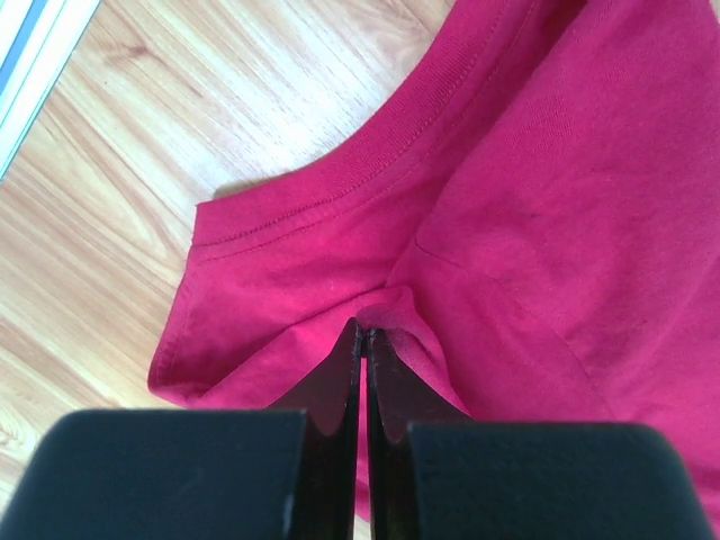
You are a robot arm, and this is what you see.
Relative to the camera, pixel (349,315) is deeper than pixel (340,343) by 67 millimeters.
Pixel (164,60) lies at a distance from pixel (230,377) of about 136 millimeters.
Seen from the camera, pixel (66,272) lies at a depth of 208 millimeters.
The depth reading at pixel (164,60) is 156 millimeters.
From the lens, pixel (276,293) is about 189 millimeters away.
